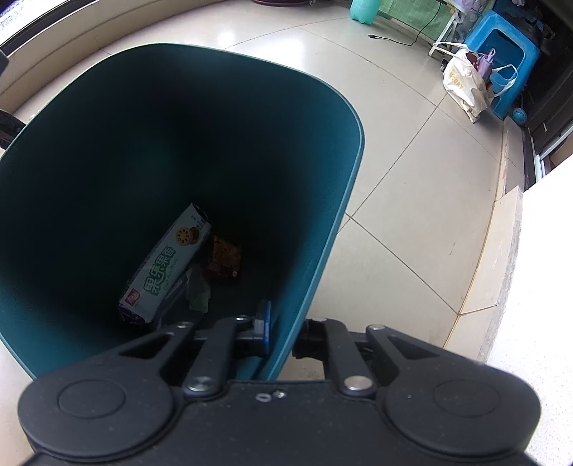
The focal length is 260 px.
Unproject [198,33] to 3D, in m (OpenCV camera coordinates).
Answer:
(-0.276, -0.710, 0.634)

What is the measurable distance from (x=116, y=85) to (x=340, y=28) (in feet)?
3.35

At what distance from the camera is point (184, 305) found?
1.068 feet

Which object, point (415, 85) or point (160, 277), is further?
point (415, 85)

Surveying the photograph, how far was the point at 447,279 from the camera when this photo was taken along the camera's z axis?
1.412 feet

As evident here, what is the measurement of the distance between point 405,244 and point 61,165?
1.614ft

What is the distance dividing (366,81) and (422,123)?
7.71 inches

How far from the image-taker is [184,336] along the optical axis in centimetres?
8.0

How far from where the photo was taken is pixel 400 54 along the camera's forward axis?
76.3 cm

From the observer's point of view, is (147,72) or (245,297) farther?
(245,297)

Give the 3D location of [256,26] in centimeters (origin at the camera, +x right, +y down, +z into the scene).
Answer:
(-9.0, -77.3, 68.7)

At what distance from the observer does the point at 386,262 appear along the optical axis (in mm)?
421

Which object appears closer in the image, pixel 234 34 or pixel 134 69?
pixel 134 69

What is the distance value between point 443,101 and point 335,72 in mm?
401

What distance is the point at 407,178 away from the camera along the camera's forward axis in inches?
19.67

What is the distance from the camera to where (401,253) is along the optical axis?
17.01 inches

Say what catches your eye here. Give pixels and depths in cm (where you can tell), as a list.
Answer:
- crumpled scrap (197, 290): 33.4 cm
- white tote bag (464, 86): 61.7 cm
- dark red snack wrapper (224, 262): 34.7 cm
- blue stool (509, 54)
- teal trash bin (322, 222)
- white-green biscuit packet (168, 262): 30.9 cm

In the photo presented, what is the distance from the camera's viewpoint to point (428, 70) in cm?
75.8
